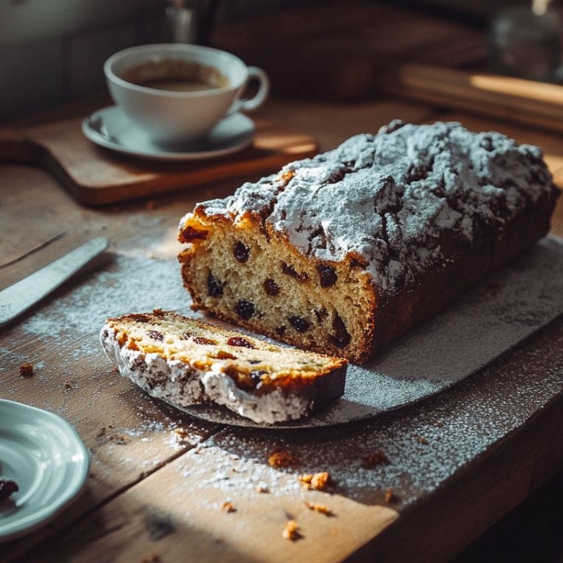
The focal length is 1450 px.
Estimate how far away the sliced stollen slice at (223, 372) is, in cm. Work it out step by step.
Opposite edges: (100, 331), (341, 397)
Physical size ≈ 13.7 cm
Apparent size = √((341 - 100)² + (397 - 331)²) = 250 px
Distance = focal length × physical size / apparent size = 1450 × 13.7 / 250 = 79.5 cm
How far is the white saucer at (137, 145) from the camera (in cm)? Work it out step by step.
Opposite edges: (81, 130), (252, 141)
Physical size ≈ 13.1 cm
Apparent size = √((252 - 81)² + (141 - 130)²) = 171 px
Distance = focal length × physical size / apparent size = 1450 × 13.1 / 171 = 111.1 cm
